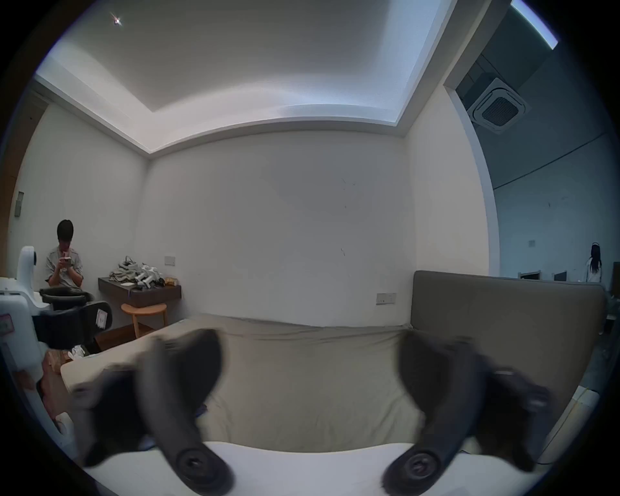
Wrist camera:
| the spot at column 427, row 114 camera range | 40.7 in. |
| depth reading for the spot at column 249, row 364 | 32.5 in. |
| depth margin the spot at column 354, row 315 over the spot at column 456, row 300 | 25.4 in. |
| Euclidean distance the spot at column 235, row 232 to the spot at column 303, row 127 | 47.6 in. |
| the spot at column 303, row 127 depth estimate | 60.9 in. |
